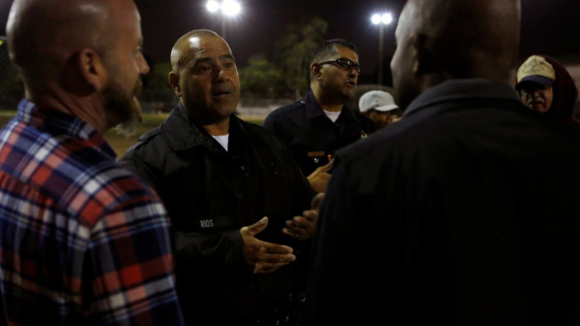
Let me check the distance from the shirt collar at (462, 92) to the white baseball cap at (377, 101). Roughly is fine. Approximately 180 cm.
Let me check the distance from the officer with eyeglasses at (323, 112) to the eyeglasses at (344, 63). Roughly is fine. Approximately 22 cm.
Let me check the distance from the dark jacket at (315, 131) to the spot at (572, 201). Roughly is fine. Approximately 114 cm.
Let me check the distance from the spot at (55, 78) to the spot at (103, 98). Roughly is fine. Approximately 9 cm.
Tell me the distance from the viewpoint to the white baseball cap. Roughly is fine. Approximately 274 cm.
